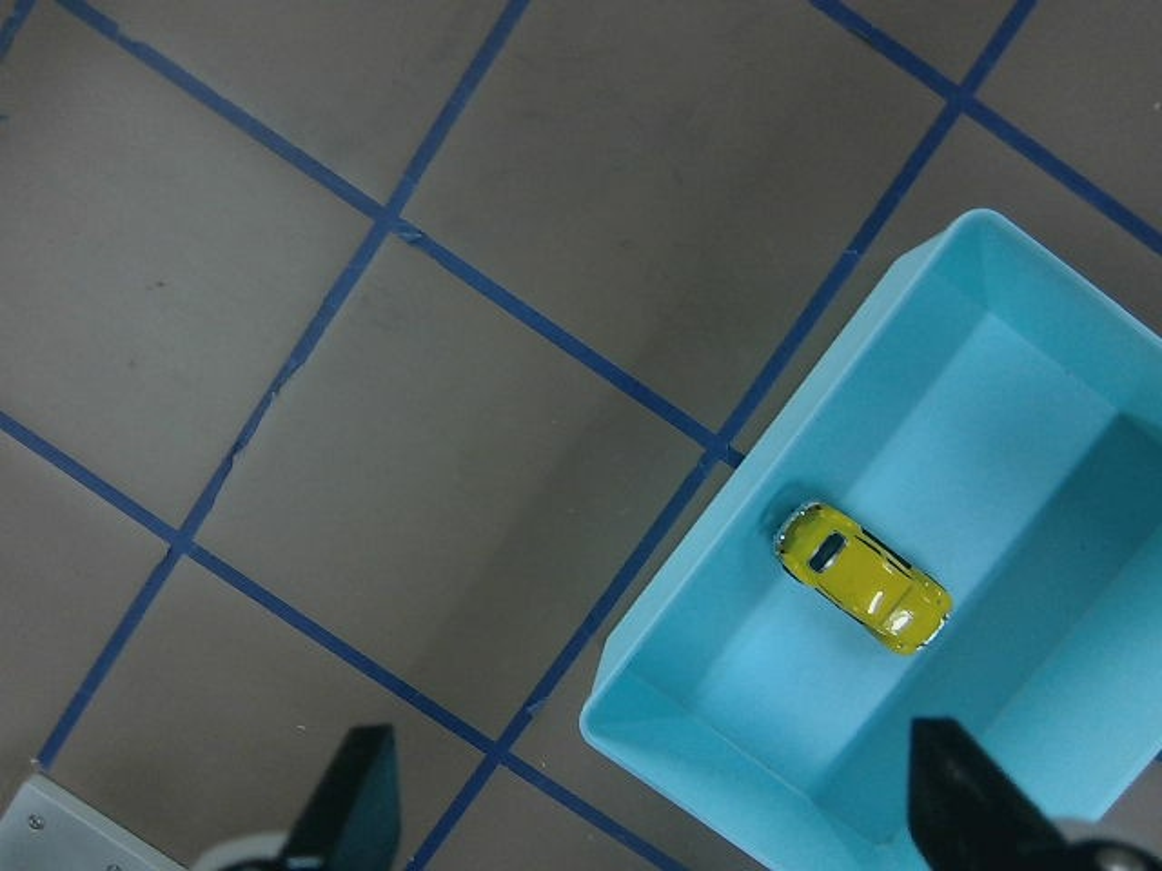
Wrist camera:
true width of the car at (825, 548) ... 4 cm
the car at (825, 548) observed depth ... 48 cm
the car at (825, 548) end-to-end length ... 11 cm
